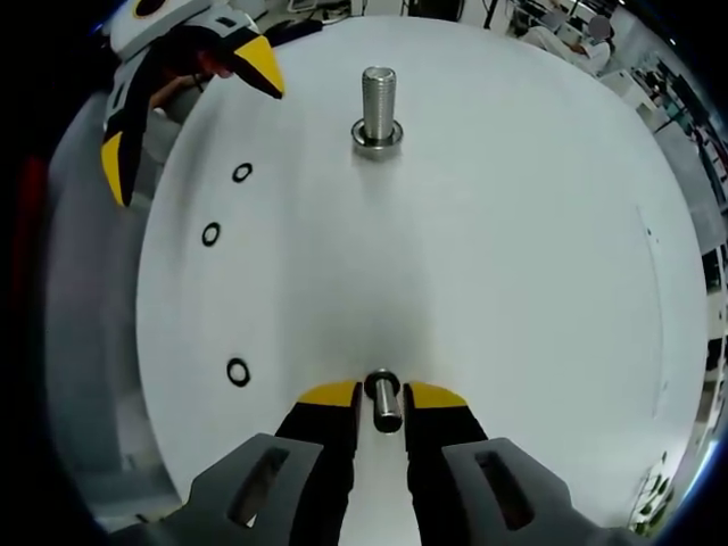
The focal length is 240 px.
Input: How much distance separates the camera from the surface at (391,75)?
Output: 9 cm
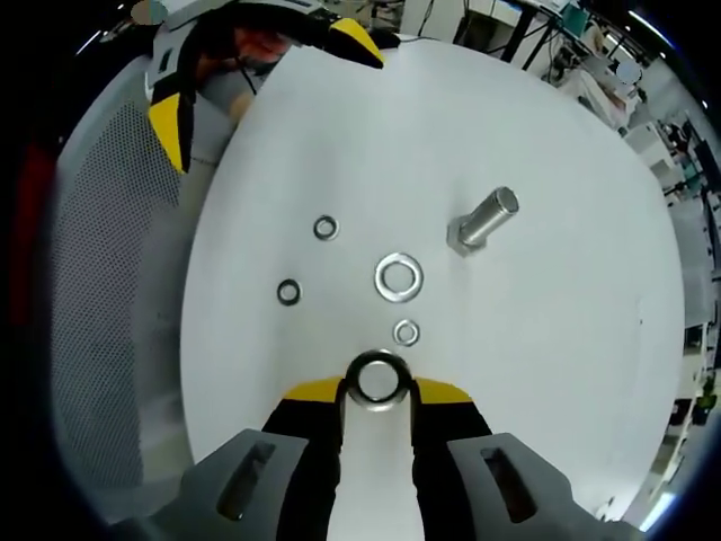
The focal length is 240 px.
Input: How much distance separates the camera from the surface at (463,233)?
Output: 16 cm
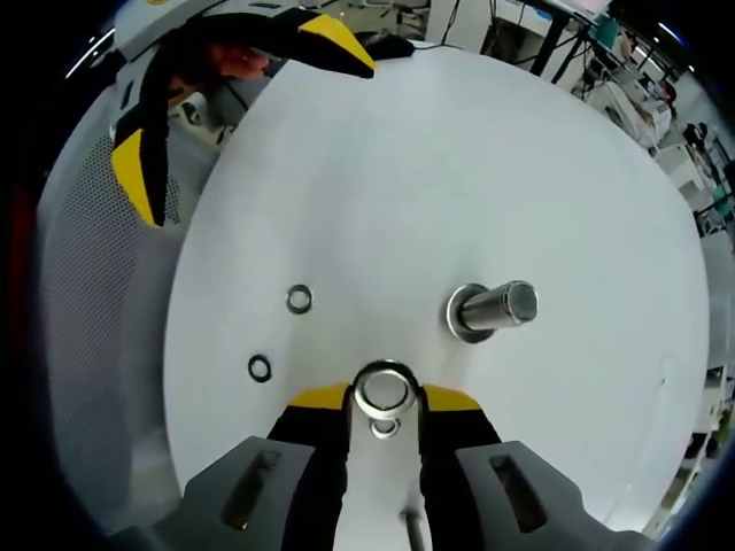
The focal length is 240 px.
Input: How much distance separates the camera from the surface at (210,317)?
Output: 15 cm
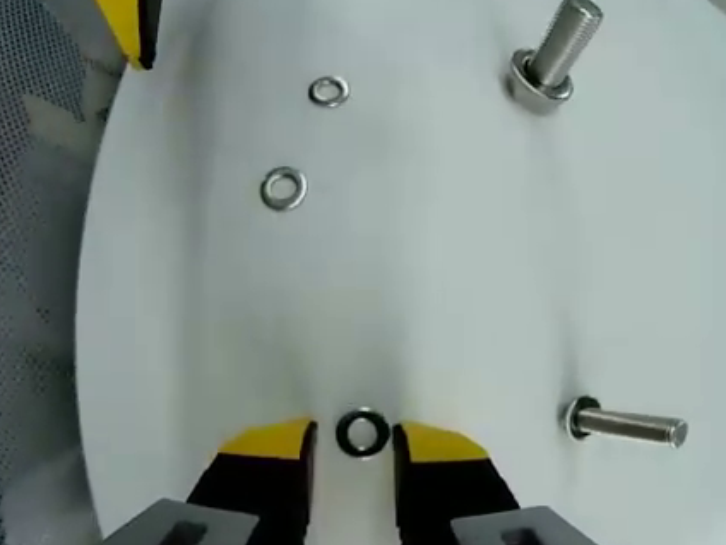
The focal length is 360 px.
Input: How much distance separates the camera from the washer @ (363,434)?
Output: 12 cm
